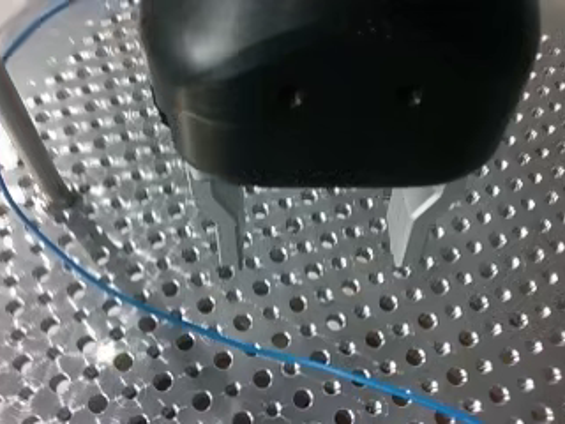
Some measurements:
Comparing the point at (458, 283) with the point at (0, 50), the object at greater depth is the point at (0, 50).
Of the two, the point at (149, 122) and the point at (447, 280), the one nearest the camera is the point at (447, 280).
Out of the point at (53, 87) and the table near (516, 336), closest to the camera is the table near (516, 336).
